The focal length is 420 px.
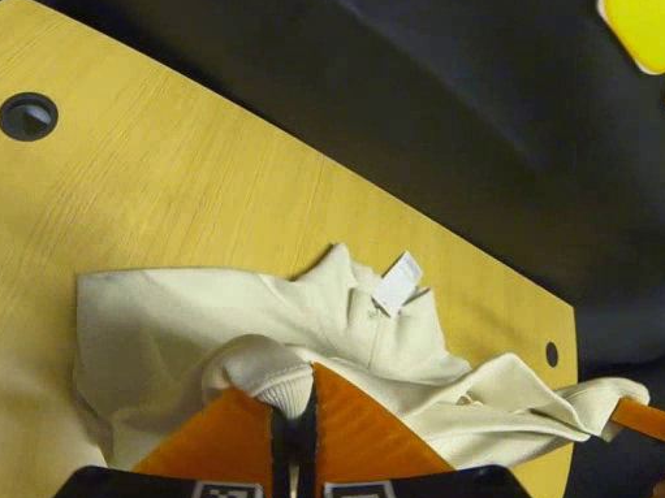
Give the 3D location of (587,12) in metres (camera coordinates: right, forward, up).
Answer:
(0.215, 0.238, 0.207)

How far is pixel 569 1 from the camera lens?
0.237 metres

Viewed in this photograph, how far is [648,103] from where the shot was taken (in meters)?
0.290

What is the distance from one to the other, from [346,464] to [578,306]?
0.737 m

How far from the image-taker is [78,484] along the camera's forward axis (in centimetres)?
6.2

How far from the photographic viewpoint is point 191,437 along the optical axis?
98mm

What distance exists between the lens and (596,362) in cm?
80.7

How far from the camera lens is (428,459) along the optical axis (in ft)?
0.301

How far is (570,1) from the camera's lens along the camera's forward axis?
237 mm

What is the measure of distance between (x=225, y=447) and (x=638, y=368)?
1.033m

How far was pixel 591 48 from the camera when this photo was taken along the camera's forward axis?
10.54 inches

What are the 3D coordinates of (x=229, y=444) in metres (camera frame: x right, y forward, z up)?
(-0.026, 0.097, -0.060)
